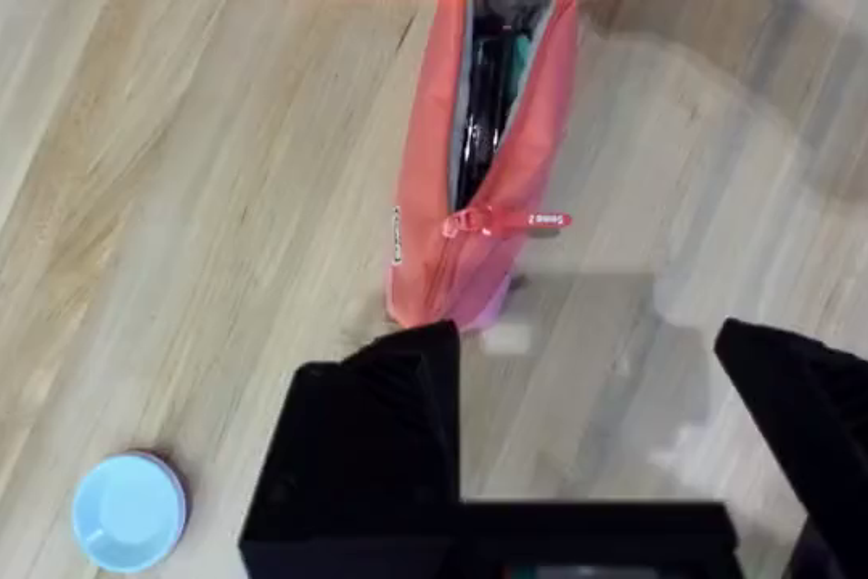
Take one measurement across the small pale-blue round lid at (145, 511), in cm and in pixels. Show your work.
Real size ≈ 8.5 cm
Endpoints: (71, 511), (188, 511)
Size in pixels = 188 - 71 = 117 px
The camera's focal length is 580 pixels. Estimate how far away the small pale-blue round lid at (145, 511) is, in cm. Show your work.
Distance = focal length · real size / size in pixels = 580 · 8.5 / 117 = 42.1 cm
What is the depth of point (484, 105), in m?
0.379
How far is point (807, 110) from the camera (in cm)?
39.5
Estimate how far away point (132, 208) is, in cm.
43.7
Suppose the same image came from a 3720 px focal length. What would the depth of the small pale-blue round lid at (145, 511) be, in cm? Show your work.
Distance = focal length · real size / size in pixels = 3720 · 8.5 / 117 = 270.3 cm
